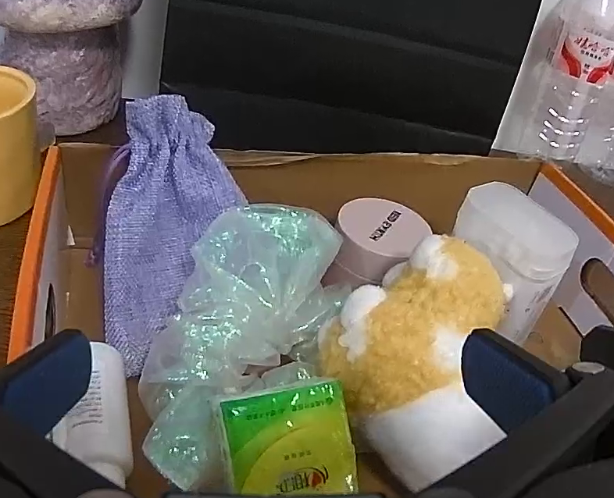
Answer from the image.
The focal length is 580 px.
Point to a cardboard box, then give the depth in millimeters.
[598, 248], 344mm

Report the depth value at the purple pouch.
280mm

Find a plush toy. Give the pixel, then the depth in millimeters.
[412, 346], 223mm

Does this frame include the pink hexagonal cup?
nope

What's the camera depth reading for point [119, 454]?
212mm

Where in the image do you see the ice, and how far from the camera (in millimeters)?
not visible

